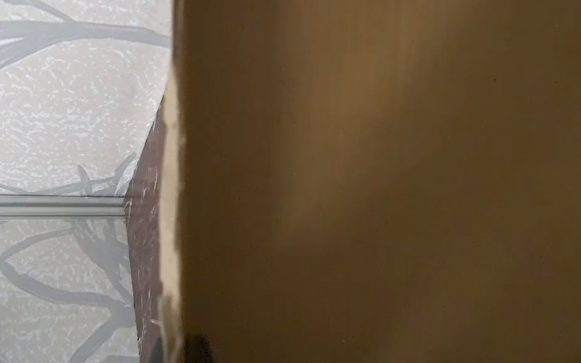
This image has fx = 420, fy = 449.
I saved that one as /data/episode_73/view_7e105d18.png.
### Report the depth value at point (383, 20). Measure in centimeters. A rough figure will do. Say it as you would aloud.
Fourteen centimetres.

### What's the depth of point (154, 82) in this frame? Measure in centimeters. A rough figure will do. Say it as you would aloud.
Sixty-one centimetres.

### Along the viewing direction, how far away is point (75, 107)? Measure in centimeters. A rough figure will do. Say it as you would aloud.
Fifty-nine centimetres.

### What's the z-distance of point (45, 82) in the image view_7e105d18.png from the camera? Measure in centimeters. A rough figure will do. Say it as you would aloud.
Fifty-three centimetres.

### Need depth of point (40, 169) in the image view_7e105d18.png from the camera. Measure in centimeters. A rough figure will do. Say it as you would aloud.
Sixty-eight centimetres.

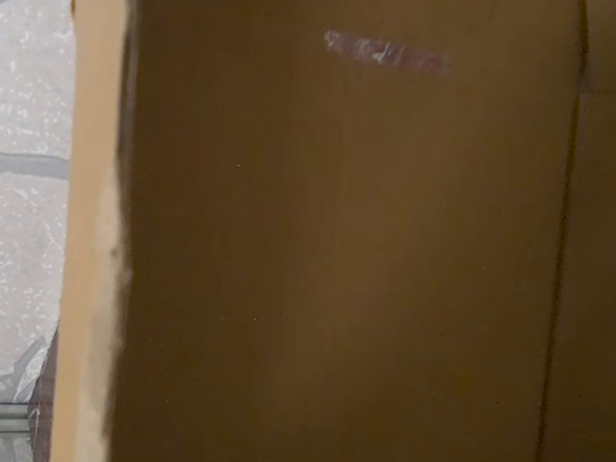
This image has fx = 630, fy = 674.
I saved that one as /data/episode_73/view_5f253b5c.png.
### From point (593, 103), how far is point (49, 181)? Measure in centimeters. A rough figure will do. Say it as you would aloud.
Forty-eight centimetres.

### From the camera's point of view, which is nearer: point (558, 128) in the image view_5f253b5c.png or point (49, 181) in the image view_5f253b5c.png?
Point (558, 128) in the image view_5f253b5c.png.

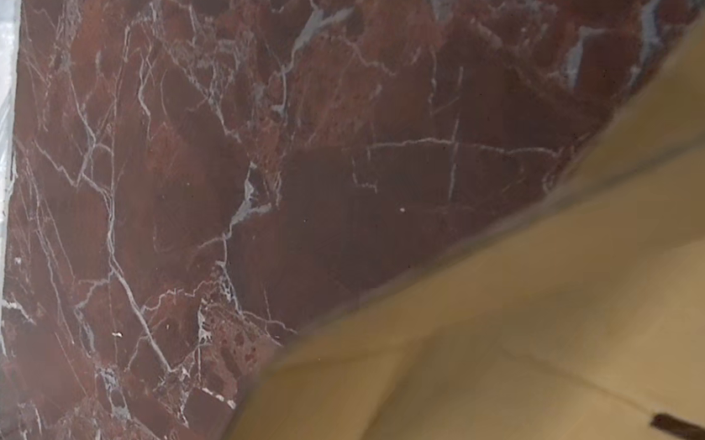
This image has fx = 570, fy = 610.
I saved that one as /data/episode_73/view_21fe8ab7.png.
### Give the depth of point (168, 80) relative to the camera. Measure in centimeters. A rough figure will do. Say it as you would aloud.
Thirty centimetres.

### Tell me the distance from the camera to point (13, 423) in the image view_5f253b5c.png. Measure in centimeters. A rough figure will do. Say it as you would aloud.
Seventy-seven centimetres.

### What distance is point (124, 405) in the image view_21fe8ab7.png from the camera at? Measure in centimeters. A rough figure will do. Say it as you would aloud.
Forty-one centimetres.

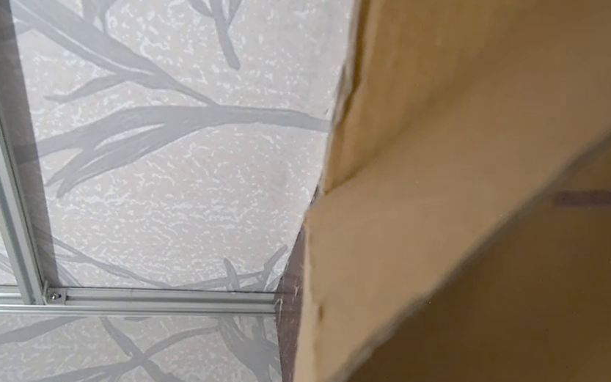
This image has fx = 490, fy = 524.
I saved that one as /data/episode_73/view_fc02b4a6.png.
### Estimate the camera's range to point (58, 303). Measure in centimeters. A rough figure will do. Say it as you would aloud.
Seventy-nine centimetres.

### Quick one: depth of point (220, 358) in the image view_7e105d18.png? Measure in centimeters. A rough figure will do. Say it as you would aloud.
Fourteen centimetres.

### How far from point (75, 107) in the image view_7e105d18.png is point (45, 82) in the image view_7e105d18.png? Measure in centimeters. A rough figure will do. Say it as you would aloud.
Seven centimetres.

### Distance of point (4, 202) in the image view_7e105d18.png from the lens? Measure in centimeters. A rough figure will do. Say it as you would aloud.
Sixty-nine centimetres.

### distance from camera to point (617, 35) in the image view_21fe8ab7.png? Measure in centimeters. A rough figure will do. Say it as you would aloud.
Twenty centimetres.

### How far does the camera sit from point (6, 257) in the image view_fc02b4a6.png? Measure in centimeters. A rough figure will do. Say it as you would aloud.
Seventy-three centimetres.

